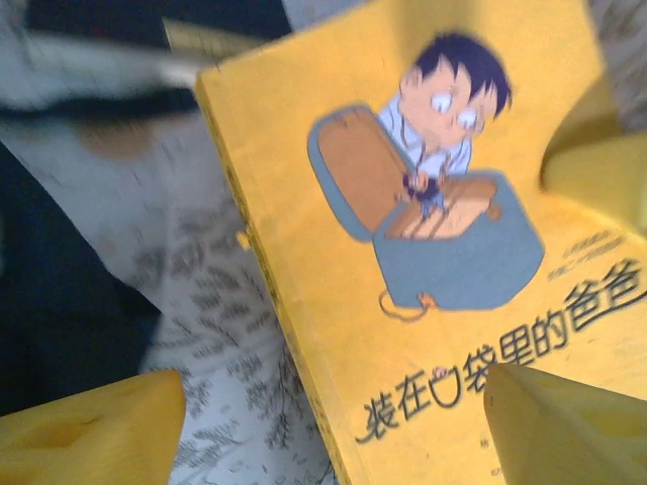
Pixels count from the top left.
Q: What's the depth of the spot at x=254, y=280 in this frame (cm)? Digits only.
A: 23.6
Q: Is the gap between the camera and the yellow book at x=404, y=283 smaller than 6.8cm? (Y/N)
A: N
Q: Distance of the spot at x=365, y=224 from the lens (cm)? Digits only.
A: 15.5
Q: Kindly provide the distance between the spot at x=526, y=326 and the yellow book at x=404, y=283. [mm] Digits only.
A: 52
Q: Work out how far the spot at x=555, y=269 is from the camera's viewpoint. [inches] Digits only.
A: 6.1
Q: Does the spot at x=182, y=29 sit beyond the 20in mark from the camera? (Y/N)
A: N
